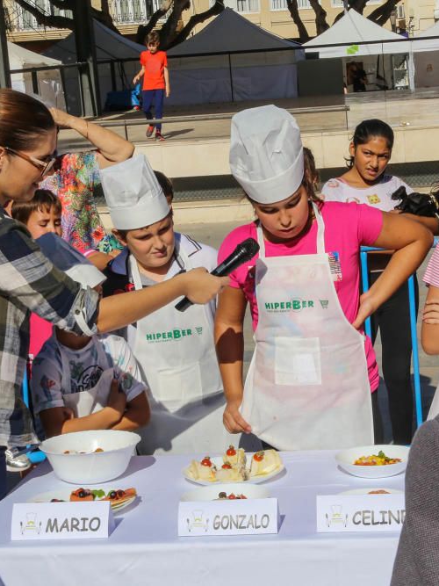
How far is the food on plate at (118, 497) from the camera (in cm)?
256.4
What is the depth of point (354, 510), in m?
2.33
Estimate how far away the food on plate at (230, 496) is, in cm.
253.3
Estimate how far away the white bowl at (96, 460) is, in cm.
275.4
